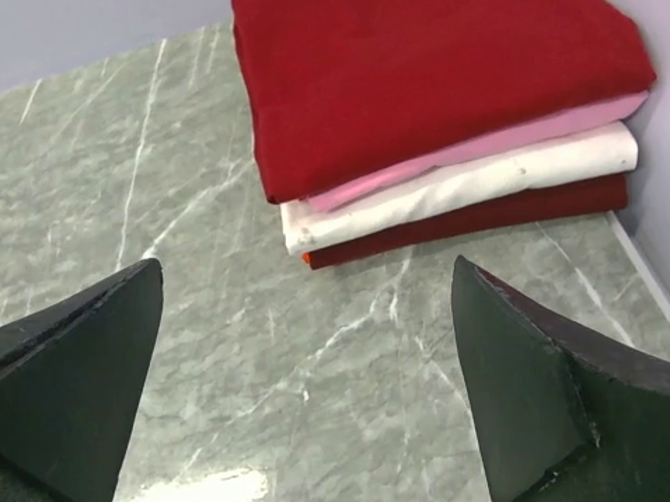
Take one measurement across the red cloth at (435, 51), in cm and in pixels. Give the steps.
Real span ≈ 26.8 cm
Endpoints: (249, 100), (612, 6)
Span in the image = √((612 − 249)² + (100 − 6)²) = 375 px
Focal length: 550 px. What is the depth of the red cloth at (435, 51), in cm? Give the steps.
Distance = focal length × real span / span in the image = 550 × 26.8 / 375 = 39.3 cm
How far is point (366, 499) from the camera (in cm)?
35.7
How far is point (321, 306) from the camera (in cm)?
42.9
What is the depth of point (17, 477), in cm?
8.1
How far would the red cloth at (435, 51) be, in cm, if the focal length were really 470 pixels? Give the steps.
Distance = focal length × real span / span in the image = 470 × 26.8 / 375 = 33.6 cm
